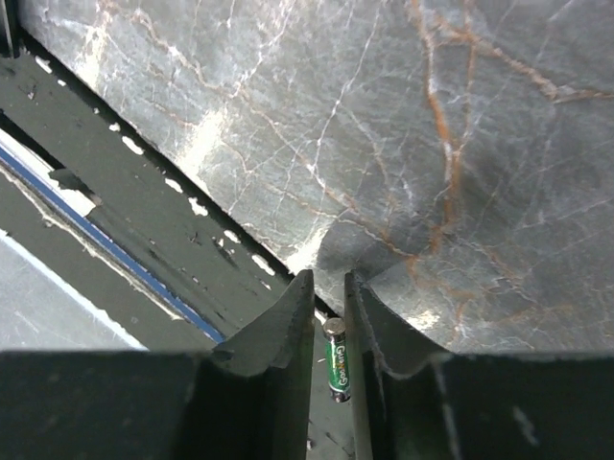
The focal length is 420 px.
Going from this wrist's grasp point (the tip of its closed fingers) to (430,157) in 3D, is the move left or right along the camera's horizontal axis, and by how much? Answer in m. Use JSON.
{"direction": "right", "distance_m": 0.026}

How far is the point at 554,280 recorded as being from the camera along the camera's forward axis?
0.389ft

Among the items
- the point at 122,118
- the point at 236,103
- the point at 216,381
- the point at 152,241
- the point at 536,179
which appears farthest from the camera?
the point at 152,241

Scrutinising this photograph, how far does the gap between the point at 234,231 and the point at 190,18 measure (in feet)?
0.245

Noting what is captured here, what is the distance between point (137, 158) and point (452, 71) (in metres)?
0.118

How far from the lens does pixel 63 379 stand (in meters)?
0.034

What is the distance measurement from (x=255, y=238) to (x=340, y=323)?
4.7 cm

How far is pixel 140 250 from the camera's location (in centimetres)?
19.3

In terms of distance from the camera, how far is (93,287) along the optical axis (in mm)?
222

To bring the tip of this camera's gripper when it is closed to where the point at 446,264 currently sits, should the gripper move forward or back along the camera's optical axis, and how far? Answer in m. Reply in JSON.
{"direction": "back", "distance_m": 0.018}

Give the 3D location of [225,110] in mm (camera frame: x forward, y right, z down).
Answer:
(134, -26, -38)

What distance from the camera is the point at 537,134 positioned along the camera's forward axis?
10.0 centimetres

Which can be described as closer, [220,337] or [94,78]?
[94,78]

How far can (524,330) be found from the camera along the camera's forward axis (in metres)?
0.132

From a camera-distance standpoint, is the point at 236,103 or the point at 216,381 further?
the point at 236,103

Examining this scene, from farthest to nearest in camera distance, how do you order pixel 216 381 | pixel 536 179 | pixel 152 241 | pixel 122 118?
1. pixel 152 241
2. pixel 122 118
3. pixel 536 179
4. pixel 216 381

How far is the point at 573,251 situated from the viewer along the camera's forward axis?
112 millimetres

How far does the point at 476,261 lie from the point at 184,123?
4.19 inches

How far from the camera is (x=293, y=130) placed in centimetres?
12.8

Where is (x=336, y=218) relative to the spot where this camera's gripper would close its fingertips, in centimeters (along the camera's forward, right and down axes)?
(-1.0, 0.1, -2.1)

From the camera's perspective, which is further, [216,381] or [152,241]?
[152,241]

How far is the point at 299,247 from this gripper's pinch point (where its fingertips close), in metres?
0.016

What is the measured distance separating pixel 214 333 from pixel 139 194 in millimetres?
75

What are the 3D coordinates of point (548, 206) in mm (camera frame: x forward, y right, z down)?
(108, 65, -6)

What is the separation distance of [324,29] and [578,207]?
0.082 meters

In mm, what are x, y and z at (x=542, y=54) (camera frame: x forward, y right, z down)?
(91, 54, -40)

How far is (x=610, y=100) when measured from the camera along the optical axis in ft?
0.294
